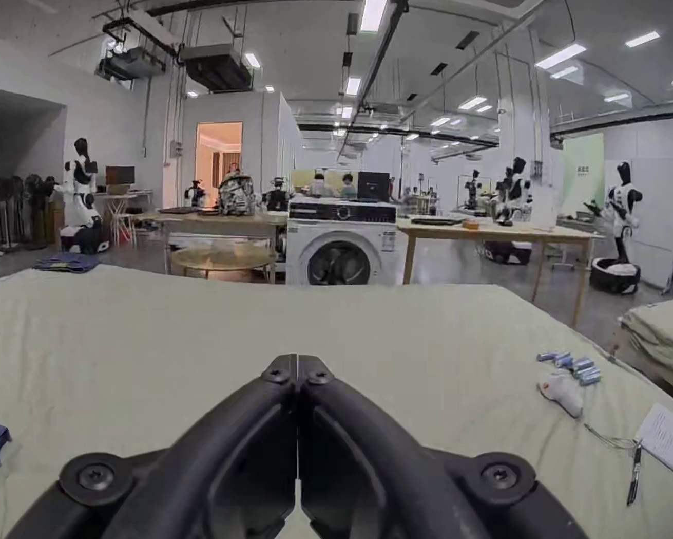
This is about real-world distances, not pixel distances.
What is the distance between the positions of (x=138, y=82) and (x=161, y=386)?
722.9 cm

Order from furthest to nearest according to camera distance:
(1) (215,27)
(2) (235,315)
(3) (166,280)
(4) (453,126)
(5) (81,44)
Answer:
(4) (453,126), (1) (215,27), (5) (81,44), (3) (166,280), (2) (235,315)

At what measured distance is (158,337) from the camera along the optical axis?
613mm

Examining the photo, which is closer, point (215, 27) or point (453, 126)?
point (215, 27)

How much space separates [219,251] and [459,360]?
1.853m

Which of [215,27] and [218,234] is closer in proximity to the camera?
[218,234]

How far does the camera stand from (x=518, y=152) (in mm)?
5461

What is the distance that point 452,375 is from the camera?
0.580 meters

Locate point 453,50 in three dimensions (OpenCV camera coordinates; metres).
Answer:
(3.747, -6.244, 6.616)

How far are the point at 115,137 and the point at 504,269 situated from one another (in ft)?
24.209

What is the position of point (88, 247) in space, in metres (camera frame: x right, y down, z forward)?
(-3.138, -0.176, 2.795)

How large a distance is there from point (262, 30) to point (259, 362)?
855.4 cm

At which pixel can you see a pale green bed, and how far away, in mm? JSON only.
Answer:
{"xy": [178, 347], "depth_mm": 597}

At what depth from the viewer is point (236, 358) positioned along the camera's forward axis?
0.599m

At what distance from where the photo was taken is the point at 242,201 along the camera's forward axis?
1.678 metres

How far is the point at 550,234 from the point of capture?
1667mm

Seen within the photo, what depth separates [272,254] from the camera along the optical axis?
6.068ft

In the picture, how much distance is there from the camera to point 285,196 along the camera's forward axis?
9.484 feet
